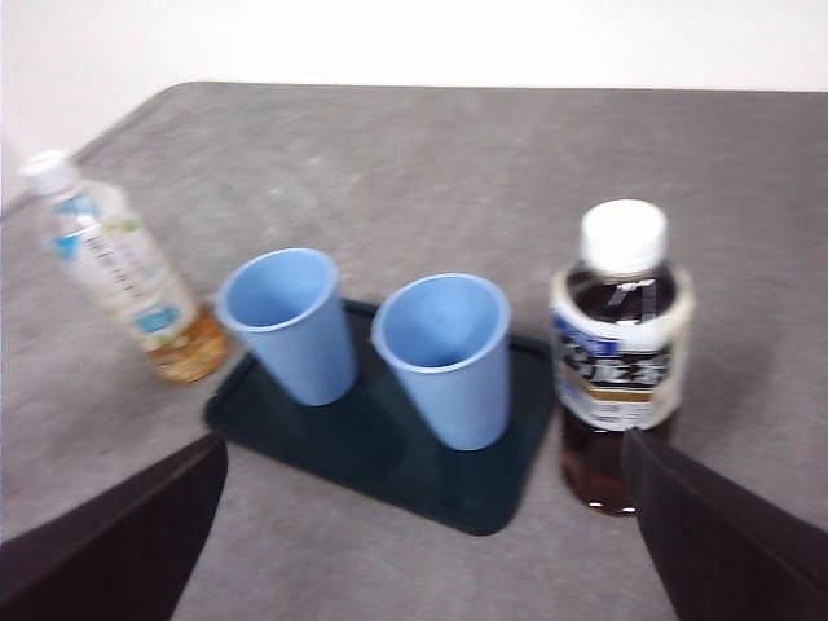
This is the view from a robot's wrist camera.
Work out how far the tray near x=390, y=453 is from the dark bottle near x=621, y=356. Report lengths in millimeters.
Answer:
about 216 mm
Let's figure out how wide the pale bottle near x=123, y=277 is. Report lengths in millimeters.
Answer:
about 60 mm
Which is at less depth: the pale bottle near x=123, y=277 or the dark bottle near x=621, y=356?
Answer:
the dark bottle
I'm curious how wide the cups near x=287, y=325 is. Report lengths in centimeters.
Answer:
about 7.4 cm
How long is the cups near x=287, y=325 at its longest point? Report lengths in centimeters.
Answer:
about 12.2 cm
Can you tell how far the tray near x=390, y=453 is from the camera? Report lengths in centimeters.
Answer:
about 42.3 cm
